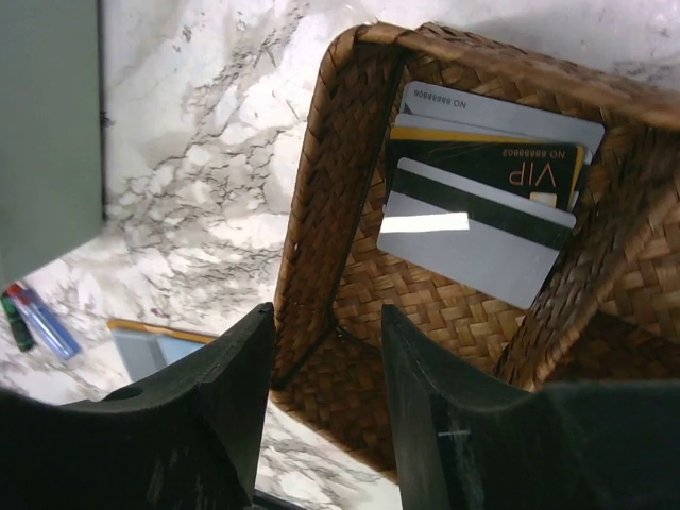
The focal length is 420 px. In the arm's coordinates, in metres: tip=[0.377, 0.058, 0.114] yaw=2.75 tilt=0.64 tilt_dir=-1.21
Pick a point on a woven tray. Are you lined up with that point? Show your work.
Woven tray: at (319, 182)
Going straight down, the gripper lands at: (411, 231)
Gap right in the picture ≈ -0.021 m
Gap up in the picture ≈ 0.038 m
Picture right, in the arm's axes = (cos(yaw), sin(yaw)) = (cos(2.75), sin(2.75)) = (-0.924, 0.382)
Picture up, in the arm's axes = (-sin(yaw), cos(yaw)) = (-0.382, -0.924)
Move = gap right × picture right + gap up × picture up = -0.021 × (-0.924, 0.382) + 0.038 × (-0.382, -0.924) = (0.005, -0.043) m
New position = tip + move = (0.377, 0.058) + (0.005, -0.043) = (0.382, 0.015) m
Distance to move = √(0.005² + (-0.043)²) = 0.043 m
Lined up (within 0.02 m)? 0.043 ≥ 0.02, so no
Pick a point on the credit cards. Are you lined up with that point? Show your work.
Credit cards: at (483, 230)
Going straight down, the gripper lands at: (411, 231)
Gap right in the picture ≈ 0.037 m
Gap up in the picture ≈ 0.007 m
Picture right, in the arm's axes = (cos(yaw), sin(yaw)) = (cos(2.75), sin(2.75)) = (-0.924, 0.382)
Picture up, in the arm's axes = (-sin(yaw), cos(yaw)) = (-0.382, -0.924)
Move = gap right × picture right + gap up × picture up = 0.037 × (-0.924, 0.382) + 0.007 × (-0.382, -0.924) = (-0.037, 0.008) m
New position = tip + move = (0.377, 0.058) + (-0.037, 0.008) = (0.340, 0.066) m
Distance to move = √((-0.037)² + 0.008²) = 0.038 m
Lined up (within 0.02 m)? 0.038 ≥ 0.02, so no
